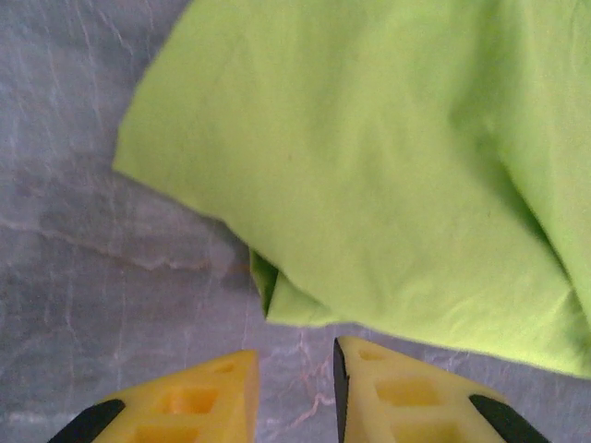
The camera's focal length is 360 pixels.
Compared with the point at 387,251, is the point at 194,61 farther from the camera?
No
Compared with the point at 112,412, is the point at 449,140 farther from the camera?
Yes
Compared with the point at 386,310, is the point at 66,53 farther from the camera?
No
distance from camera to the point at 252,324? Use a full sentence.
The point at 252,324 appears at a camera distance of 0.15 meters.
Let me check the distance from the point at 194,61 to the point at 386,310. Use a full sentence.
The actual distance between the point at 194,61 and the point at 386,310 is close to 0.12 meters.
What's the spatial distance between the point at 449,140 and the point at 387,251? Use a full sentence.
The real-world distance between the point at 449,140 and the point at 387,251 is approximately 0.06 meters.
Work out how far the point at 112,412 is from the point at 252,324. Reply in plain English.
Straight-line distance, the point at 112,412 to the point at 252,324: 0.09 meters.
